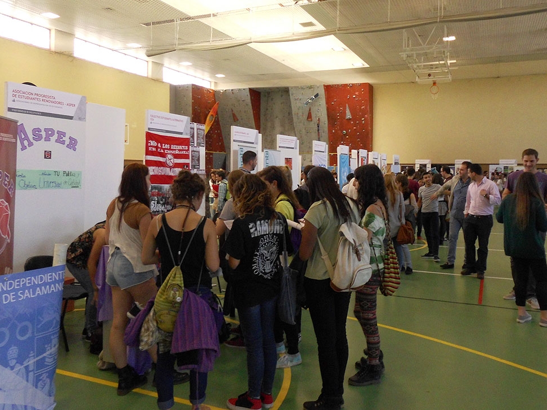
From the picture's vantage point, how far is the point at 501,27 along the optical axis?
37.1 feet

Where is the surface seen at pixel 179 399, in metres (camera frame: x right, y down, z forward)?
(-0.59, 1.22, 2.85)

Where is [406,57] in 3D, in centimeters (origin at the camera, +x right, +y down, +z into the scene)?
(365, -402, 1224)

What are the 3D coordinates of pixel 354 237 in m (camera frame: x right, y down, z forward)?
(0.46, 0.19, 2.53)

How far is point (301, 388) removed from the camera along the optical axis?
300 centimetres

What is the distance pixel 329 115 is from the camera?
18.8m

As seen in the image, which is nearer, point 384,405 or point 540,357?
point 384,405

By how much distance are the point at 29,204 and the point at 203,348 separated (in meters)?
2.44

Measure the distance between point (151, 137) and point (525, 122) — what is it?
17.6 m

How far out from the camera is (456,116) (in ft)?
61.2

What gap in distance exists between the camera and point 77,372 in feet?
10.7

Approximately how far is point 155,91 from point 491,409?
52.1 feet

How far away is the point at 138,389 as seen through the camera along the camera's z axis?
3014 millimetres

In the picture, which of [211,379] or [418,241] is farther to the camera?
[418,241]

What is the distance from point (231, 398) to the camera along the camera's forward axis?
283 cm

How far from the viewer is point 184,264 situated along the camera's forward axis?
7.79ft

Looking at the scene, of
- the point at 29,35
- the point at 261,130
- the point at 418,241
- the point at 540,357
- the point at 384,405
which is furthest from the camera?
the point at 261,130

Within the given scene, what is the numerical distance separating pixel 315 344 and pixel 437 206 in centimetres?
431

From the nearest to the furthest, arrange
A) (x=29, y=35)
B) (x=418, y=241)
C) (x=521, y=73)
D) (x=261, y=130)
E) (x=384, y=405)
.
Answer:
(x=384, y=405) < (x=418, y=241) < (x=29, y=35) < (x=521, y=73) < (x=261, y=130)

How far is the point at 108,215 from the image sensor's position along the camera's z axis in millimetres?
2957

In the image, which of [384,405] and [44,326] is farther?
[384,405]

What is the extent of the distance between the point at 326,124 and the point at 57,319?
17.4m

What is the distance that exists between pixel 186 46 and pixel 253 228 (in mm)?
11258
